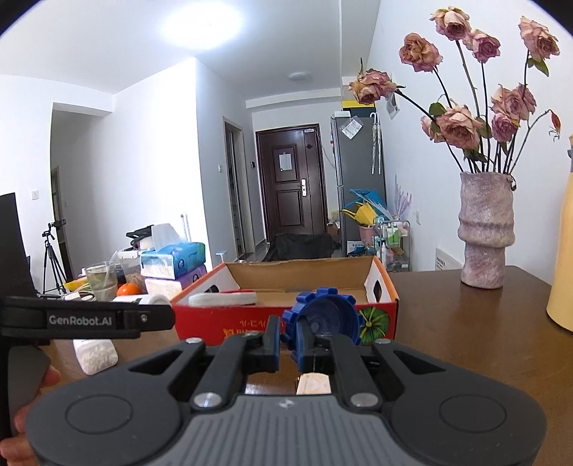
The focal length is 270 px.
Quick check: how far is pixel (437,448) from pixel (299,155)? I need it in meters. 4.85
Out of pixel (299,155) and pixel (437,448), which is closer in? pixel (437,448)
Depth difference? pixel (311,114) vs. pixel (379,181). I need it in meters. 1.39
What is the depth separation between pixel (255,290) and pixel (68,242), the farther of the two? I need it in meters. 2.73
Looking at this photo, what's the depth of pixel (133,209)? I need it in meters. 2.90
Give an estimate of the distance between pixel (255,290) and pixel (379,181). I need it in meters. 2.69
